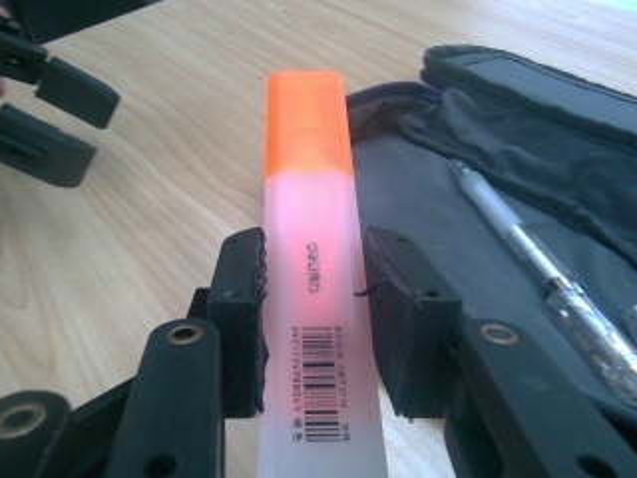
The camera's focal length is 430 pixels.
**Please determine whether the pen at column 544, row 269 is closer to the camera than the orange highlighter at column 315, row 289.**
no

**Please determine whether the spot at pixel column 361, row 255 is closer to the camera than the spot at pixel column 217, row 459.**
no

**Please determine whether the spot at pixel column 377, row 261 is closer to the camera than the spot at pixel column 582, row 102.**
yes

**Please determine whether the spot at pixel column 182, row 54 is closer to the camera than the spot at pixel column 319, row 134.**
no

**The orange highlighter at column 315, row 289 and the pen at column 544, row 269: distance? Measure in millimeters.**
150 millimeters

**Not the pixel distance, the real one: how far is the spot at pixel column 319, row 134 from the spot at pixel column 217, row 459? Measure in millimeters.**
85 millimeters

